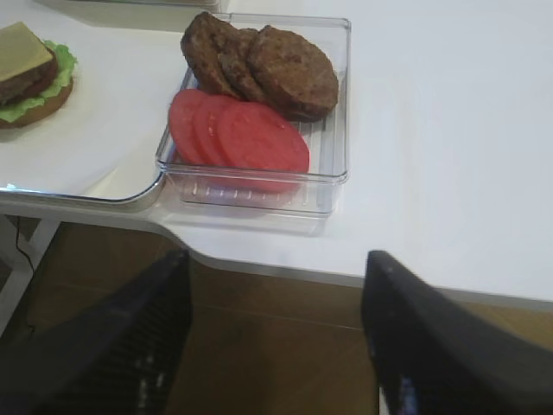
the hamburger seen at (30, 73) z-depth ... 35.7 cm
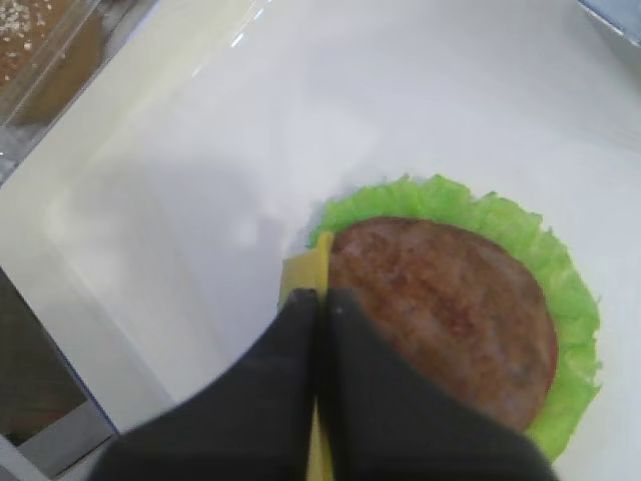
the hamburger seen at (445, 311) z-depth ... 16.5 cm
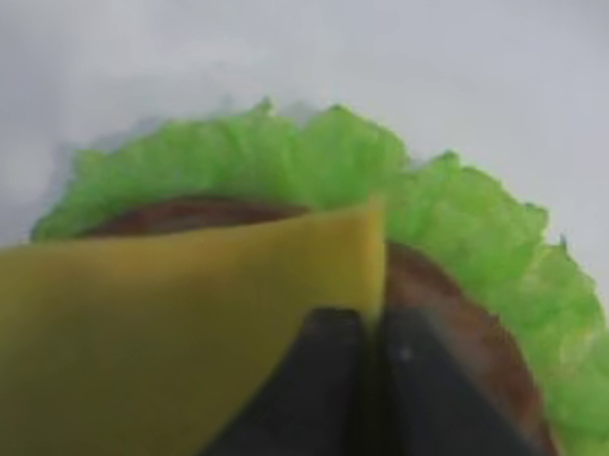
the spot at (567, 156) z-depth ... 18.6 cm
